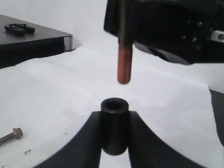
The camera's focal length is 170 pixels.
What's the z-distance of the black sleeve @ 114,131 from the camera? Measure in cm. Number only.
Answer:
10.5
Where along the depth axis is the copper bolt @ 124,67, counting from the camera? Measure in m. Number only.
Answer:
0.111
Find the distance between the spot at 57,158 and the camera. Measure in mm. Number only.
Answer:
66
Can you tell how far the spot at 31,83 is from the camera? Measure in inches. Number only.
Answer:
18.5
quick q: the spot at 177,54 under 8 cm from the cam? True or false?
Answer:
False
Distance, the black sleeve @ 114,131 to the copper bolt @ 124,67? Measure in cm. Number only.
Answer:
4.0
